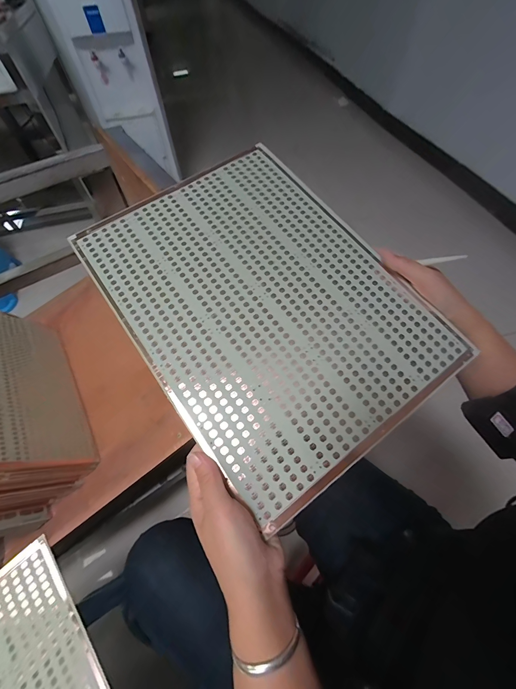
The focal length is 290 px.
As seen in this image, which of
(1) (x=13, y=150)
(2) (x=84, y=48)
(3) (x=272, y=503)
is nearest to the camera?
(3) (x=272, y=503)

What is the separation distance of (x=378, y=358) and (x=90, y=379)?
644 millimetres

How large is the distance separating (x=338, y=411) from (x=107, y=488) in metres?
0.513

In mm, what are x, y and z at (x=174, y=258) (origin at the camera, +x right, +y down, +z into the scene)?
(-102, -104, 348)

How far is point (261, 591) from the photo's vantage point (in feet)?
0.708

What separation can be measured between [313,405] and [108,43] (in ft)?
4.985

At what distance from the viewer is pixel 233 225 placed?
36.7cm

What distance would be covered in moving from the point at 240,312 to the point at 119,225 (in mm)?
198

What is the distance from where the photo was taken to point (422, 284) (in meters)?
0.328

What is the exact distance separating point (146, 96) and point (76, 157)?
0.844 metres

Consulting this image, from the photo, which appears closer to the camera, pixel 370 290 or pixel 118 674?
pixel 370 290

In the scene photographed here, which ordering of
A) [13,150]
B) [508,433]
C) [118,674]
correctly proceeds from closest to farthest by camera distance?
[508,433] → [118,674] → [13,150]

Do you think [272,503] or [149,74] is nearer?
[272,503]

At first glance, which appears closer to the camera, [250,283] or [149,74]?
[250,283]

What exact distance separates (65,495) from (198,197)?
1.935ft

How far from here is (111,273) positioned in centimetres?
34.0

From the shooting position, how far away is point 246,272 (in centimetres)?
34.3

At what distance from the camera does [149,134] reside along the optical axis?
4.339 feet

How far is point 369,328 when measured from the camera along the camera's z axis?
12.62 inches

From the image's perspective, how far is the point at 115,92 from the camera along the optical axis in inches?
46.64

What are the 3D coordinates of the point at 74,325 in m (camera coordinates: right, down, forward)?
(-0.488, -0.050, 0.763)

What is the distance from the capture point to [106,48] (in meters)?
1.060

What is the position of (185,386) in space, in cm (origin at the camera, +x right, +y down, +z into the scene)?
(-7.4, 4.3, 29.3)
